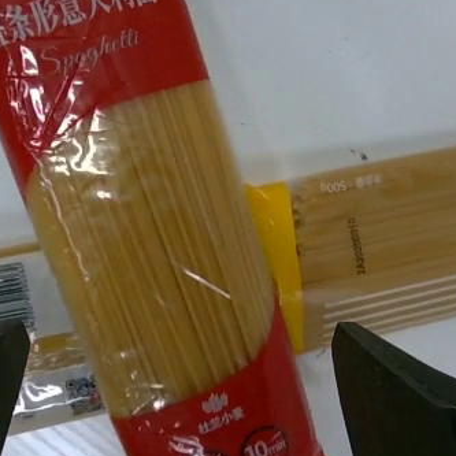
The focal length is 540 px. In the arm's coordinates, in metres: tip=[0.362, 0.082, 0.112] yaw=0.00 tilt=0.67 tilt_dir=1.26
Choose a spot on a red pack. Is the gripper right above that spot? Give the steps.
Red pack: at (74, 26)
Where the gripper would land: (150, 282)
Error right in the picture ≈ -0.023 m
Error up in the picture ≈ 0.089 m
Picture right, in the arm's axes = (cos(yaw), sin(yaw)) = (cos(0.00), sin(0.00)) = (1.000, 0.000)
Picture up, in the arm's axes = (-sin(yaw), cos(yaw)) = (0.000, 1.000)
Move = error right × picture right + error up × picture up = -0.023 × (1.000, 0.000) + 0.089 × (0.000, 1.000) = (-0.023, 0.089) m
Target = tip + move = (0.362, 0.082) + (-0.023, 0.089) = (0.339, 0.171) m
Distance to move = √((-0.023)² + 0.089²) = 0.092 m
Lined up (within 0.02 m)? 0.092 ≥ 0.02, so no
